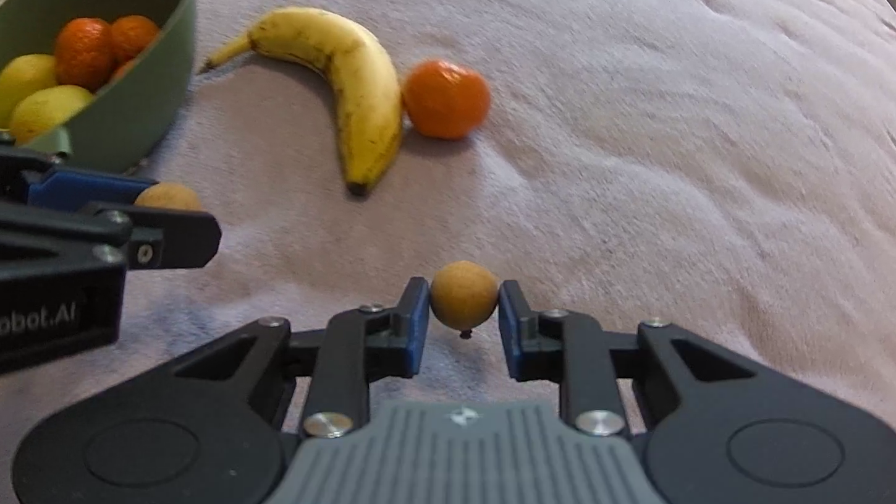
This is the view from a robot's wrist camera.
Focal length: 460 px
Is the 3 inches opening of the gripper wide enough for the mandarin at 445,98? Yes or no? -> yes
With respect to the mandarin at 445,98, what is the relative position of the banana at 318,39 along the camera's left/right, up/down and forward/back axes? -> 3.0 inches left / 1.6 inches up / 0.8 inches forward
